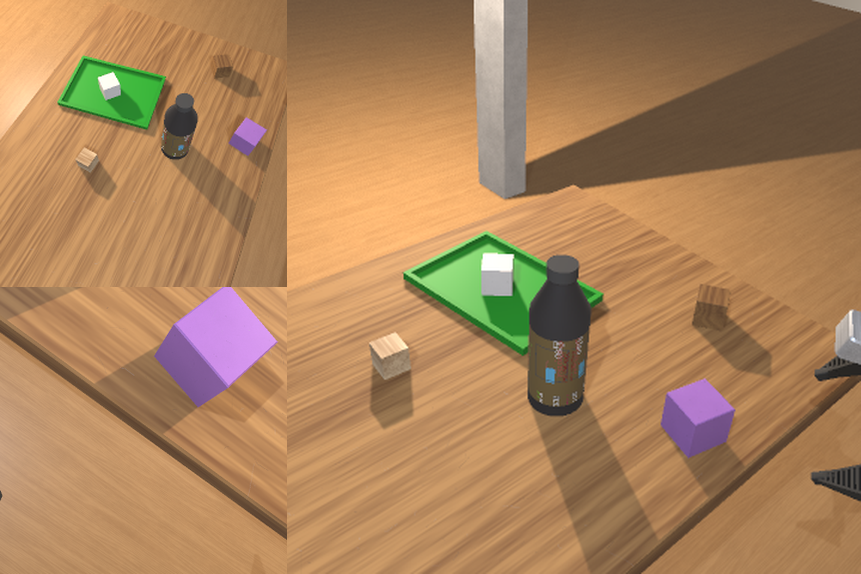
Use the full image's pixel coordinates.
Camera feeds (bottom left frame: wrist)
Question: Which is closer to the camera if you compare the cube at 214,345 and pixel 109,527?
Answer: The closer one is the cube at 214,345.

Question: Determine whether pixel 258,524 is positioned at a distance of less than 1000 mm from the camera.
Answer: yes

Question: Compute the depth of pixel 200,414 in camera coordinates. No need to be exact.
Answer: Its depth is about 229 mm.

